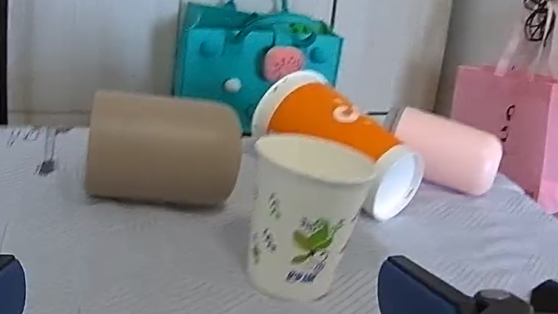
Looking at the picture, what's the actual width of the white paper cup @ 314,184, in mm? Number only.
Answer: 57
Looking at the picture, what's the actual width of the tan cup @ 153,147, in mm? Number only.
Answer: 104
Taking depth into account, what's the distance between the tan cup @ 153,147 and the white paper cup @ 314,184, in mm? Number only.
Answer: 129
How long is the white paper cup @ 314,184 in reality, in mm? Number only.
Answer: 98
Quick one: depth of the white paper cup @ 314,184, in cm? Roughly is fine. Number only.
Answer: 27
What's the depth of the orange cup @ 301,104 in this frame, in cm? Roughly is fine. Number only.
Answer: 45
